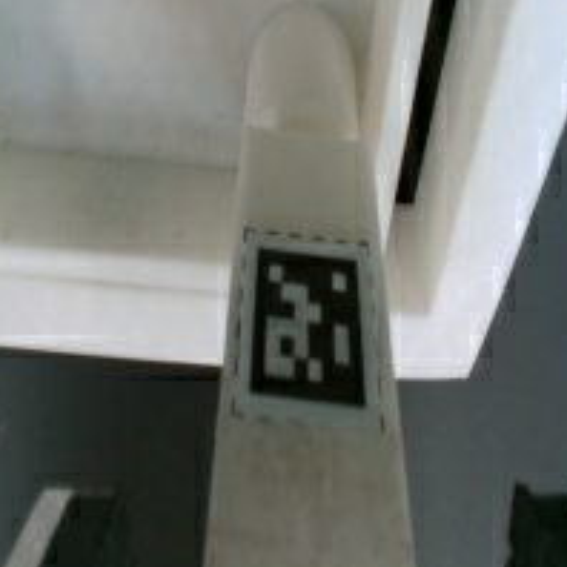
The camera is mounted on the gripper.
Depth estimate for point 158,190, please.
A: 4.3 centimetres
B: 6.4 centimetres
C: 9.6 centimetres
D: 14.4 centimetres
D
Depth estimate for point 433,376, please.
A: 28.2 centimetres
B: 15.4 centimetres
B
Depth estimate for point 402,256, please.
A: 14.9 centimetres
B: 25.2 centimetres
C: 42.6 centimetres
A
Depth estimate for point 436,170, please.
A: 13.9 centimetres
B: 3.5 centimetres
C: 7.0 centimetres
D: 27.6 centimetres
A
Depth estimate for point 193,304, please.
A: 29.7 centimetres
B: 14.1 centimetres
B
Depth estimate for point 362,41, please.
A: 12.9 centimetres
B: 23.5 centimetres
A
